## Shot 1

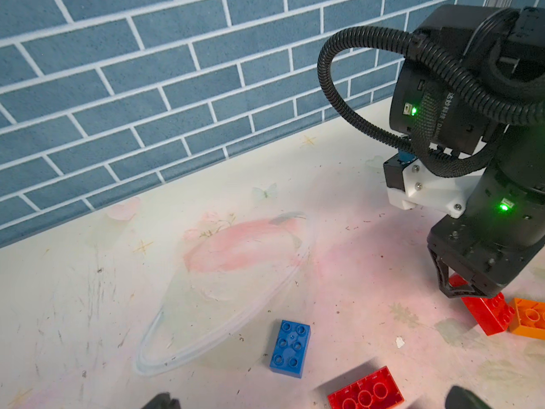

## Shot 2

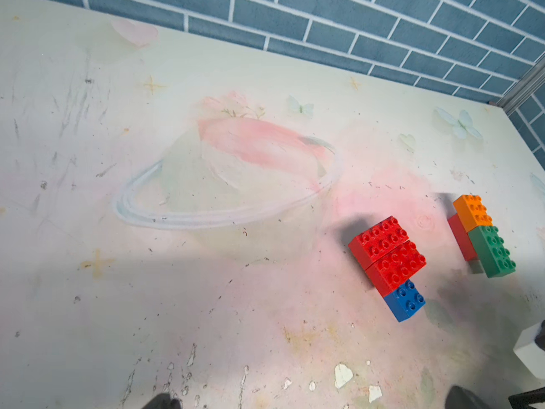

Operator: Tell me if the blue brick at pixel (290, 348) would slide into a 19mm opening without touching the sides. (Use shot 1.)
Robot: no
